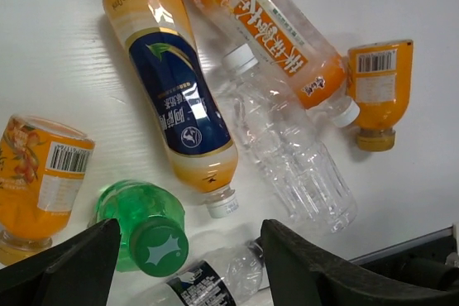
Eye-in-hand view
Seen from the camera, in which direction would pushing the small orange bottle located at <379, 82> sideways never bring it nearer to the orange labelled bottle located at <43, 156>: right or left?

right

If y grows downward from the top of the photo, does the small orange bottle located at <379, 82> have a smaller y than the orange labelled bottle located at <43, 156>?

yes

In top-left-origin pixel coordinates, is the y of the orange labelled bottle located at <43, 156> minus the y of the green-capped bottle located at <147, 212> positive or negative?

negative

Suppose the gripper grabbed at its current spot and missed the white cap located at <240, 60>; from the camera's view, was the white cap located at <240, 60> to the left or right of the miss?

right

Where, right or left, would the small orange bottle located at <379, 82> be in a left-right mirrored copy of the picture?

left

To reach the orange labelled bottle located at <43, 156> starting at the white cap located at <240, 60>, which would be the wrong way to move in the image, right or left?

right

